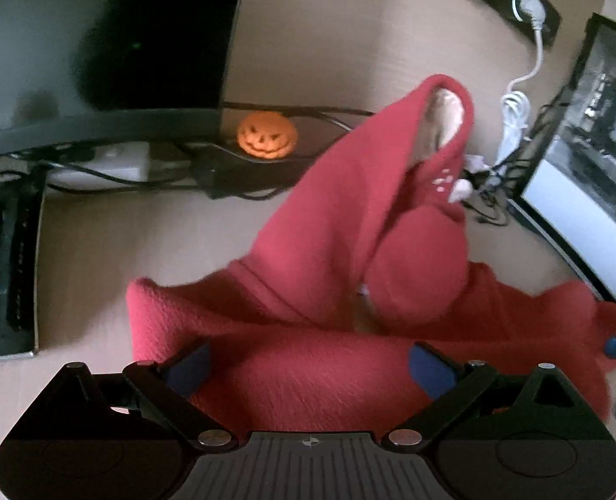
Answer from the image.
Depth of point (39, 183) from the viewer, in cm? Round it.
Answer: 17
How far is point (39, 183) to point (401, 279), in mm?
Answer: 271
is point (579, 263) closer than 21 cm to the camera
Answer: Nope
